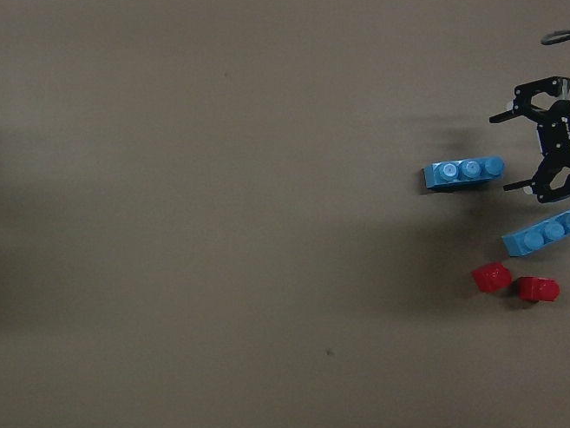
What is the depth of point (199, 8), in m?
0.891
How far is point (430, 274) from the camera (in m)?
0.847
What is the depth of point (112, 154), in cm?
87.1
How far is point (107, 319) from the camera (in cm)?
84.1
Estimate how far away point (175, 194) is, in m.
0.856
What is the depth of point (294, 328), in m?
0.838
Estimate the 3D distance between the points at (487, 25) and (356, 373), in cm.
54.8
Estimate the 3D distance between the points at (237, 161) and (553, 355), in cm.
52.3
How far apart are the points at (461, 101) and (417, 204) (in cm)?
17.0
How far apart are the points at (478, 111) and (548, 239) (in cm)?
20.7
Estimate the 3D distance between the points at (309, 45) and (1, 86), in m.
0.461
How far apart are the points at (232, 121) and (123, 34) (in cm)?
21.0
